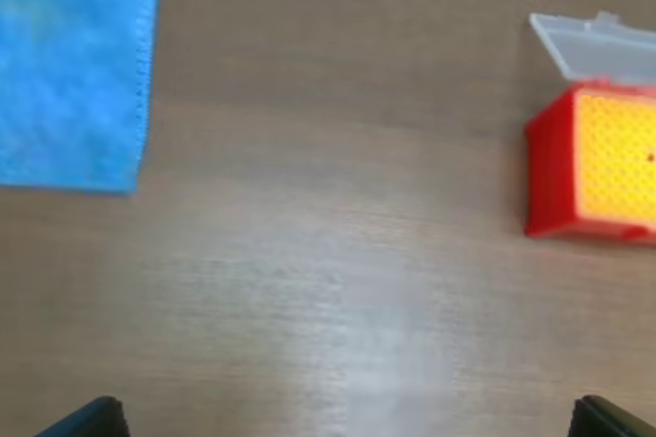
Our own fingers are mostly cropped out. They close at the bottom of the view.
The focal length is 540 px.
For alignment with the blue cloth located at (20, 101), would you move the gripper left or right? Answer in JSON. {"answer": "left"}
After going 10 centimetres forward, am I still short of the blue cloth? Answer in JSON. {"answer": true}
In the camera on the hand, the blue cloth is how much up or down from the gripper center line, in centimetres? Answer in JSON. Count up as positive. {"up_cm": 0.5}
